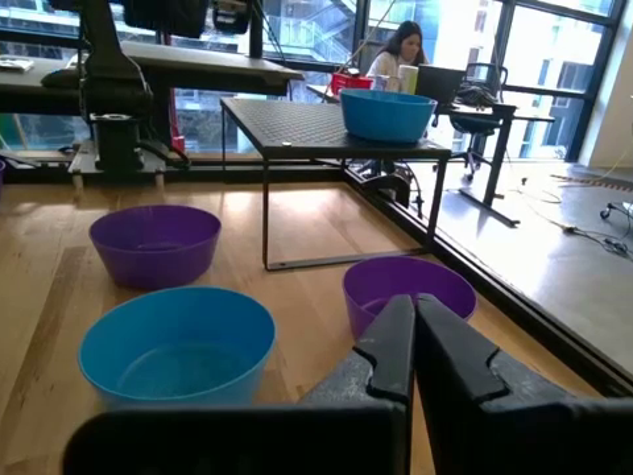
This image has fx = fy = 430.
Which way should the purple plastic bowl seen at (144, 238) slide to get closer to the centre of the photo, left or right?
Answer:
Right
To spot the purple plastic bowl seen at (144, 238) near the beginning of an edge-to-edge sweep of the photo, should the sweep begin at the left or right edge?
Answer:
Left
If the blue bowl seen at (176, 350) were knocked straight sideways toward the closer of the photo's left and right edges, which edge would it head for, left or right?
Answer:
Left
